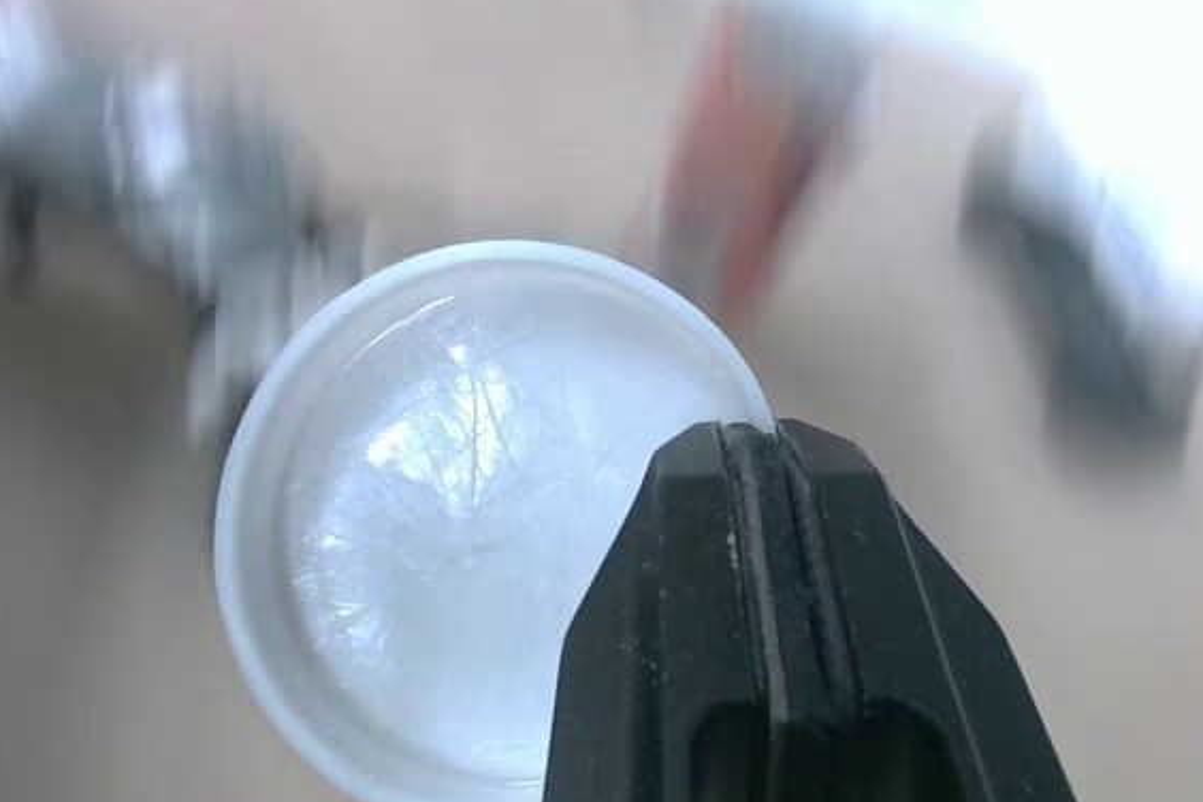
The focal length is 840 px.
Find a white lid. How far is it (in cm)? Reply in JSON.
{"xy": [442, 451], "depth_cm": 10.7}
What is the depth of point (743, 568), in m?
0.066
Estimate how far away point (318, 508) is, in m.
0.105
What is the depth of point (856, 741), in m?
0.058
